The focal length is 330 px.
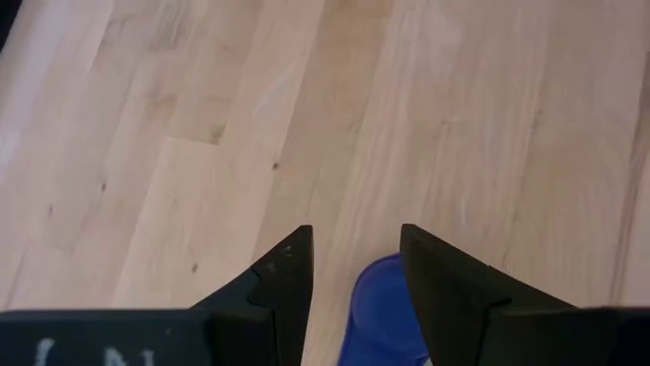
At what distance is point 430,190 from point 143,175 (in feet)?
0.641

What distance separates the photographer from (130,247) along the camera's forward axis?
22.4cm

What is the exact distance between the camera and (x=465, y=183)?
182 millimetres

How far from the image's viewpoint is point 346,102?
0.682 ft

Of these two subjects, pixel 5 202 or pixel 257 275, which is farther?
pixel 5 202

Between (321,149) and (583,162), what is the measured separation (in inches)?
5.61

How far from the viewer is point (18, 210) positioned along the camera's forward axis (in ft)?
0.836

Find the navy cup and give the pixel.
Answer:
[378, 315]

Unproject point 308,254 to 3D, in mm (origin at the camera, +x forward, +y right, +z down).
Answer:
(89, -5, 18)

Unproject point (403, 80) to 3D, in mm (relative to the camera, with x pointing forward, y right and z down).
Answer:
(202, 47, -65)

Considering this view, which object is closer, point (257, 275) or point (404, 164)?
point (257, 275)

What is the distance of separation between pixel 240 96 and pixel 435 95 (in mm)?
129

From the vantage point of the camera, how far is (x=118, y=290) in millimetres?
220

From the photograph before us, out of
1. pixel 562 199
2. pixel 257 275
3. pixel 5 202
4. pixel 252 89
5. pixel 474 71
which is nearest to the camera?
pixel 257 275

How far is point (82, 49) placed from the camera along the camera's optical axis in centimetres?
27.3

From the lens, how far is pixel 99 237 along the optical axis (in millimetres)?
232

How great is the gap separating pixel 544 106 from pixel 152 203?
25.2cm

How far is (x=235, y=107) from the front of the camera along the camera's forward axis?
0.743 feet
